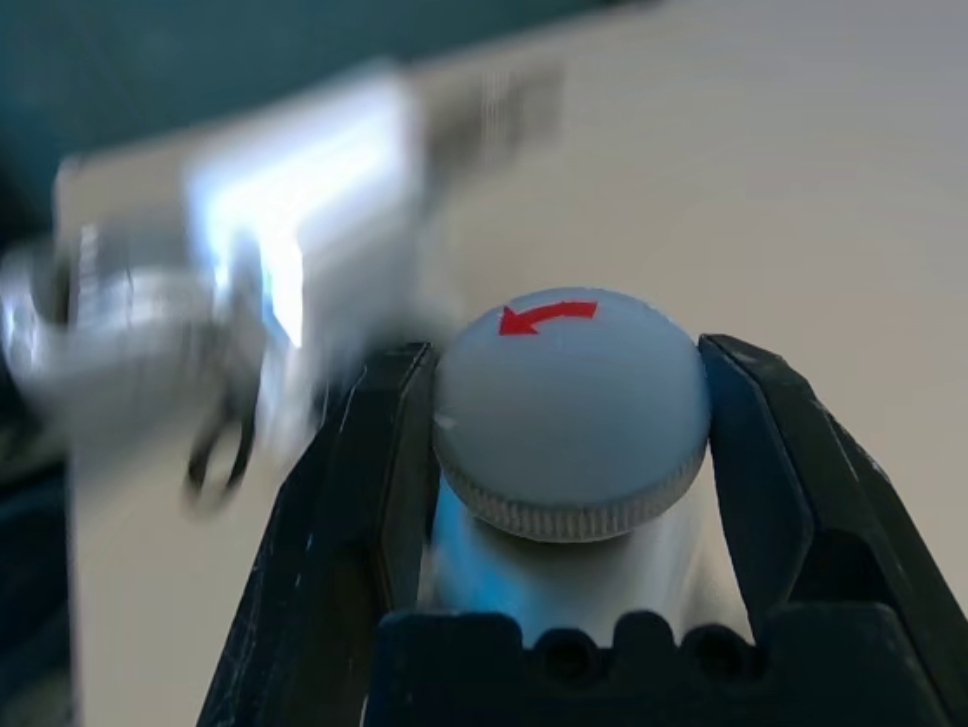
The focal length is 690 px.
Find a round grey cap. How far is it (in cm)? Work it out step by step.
Position in the image: (570, 395)
Endpoints: (435, 414), (708, 414)
Apparent size = 708 − 435 = 273 px
Real size ≈ 4.6 cm
Depth = focal length × real size / apparent size = 690 × 4.6 / 273 = 11.6 cm
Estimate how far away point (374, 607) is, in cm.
8.4
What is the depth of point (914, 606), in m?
0.070
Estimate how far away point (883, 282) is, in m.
0.424
